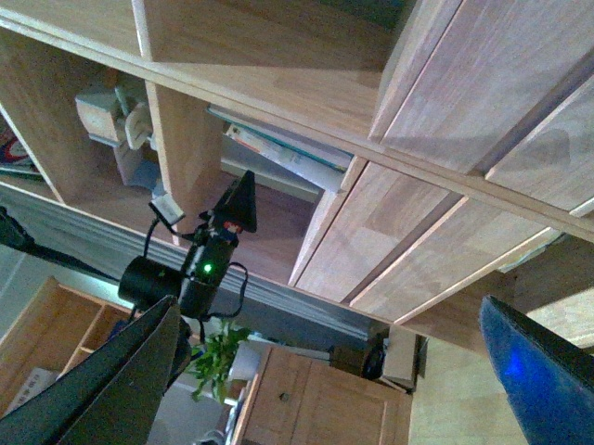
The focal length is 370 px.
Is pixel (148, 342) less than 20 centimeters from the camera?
Yep.
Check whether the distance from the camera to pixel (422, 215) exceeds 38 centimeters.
Yep.
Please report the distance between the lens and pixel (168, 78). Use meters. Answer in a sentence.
Pixel (168, 78) is at a depth of 0.519 meters.
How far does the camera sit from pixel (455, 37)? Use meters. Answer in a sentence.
Pixel (455, 37) lies at roughly 0.365 meters from the camera.
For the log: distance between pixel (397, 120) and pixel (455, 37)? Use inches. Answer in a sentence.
The actual distance between pixel (397, 120) and pixel (455, 37) is close to 4.8 inches.
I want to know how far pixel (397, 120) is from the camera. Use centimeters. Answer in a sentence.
From the viewpoint of this photo, pixel (397, 120) is 47.0 centimeters away.
